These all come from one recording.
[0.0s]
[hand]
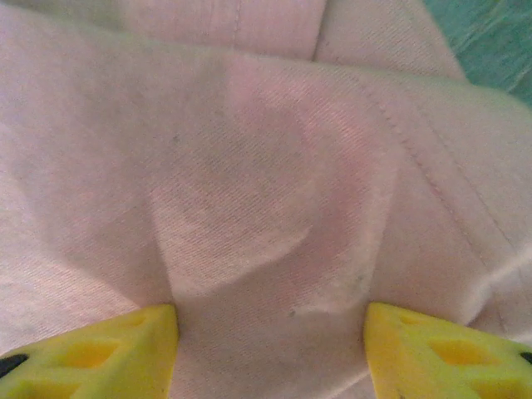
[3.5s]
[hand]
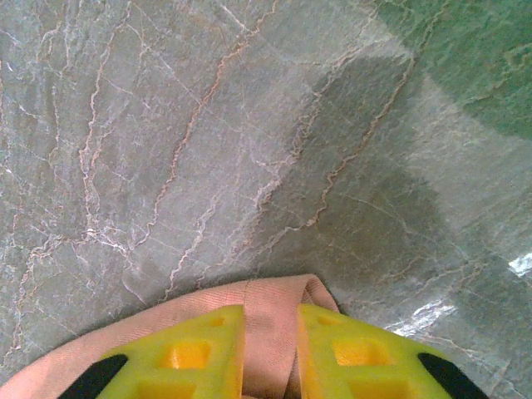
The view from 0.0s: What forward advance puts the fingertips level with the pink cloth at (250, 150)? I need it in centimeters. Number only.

1.4

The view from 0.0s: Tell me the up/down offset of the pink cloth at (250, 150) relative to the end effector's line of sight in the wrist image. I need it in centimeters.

4.6 up

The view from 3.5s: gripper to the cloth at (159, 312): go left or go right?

left

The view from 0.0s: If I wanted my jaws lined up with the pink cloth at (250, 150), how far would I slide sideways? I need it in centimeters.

0.5 to the left

